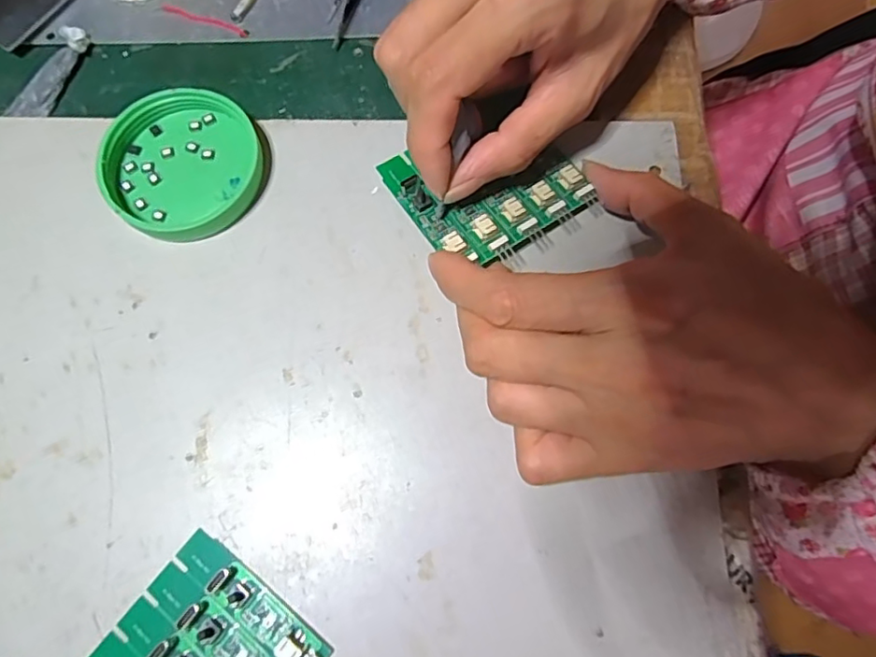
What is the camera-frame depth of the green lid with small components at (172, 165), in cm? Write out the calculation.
Edge pixels: (96, 164), (269, 164)
Real size across the view ≈ 7.3 cm
Apparent size = 269 − 96 = 173 px
Focal length ≈ 580 px
Distance from the camera = focal length × real size ÷ apparent size = 580 × 7.3 ÷ 173 = 24.5 cm
